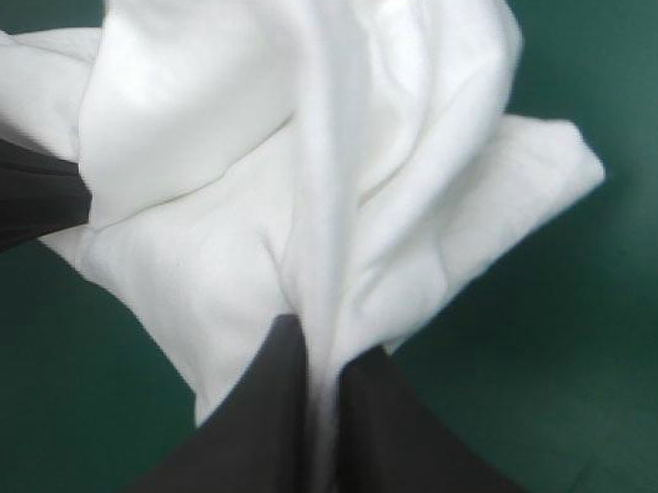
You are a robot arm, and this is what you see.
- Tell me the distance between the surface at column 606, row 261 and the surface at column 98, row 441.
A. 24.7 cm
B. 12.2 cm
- A
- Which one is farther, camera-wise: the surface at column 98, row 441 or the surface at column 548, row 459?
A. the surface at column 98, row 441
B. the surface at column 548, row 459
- A
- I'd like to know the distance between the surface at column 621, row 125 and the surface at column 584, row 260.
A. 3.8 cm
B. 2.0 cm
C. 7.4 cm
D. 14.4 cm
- A
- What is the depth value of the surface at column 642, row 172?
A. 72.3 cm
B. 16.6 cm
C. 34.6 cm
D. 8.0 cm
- B
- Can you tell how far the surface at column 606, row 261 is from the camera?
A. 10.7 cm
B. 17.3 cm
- B
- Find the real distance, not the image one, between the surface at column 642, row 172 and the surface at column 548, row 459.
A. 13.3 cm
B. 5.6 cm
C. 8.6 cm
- C
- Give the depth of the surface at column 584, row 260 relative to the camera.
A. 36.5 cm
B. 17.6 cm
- B
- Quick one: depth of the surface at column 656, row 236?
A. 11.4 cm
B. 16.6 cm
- B
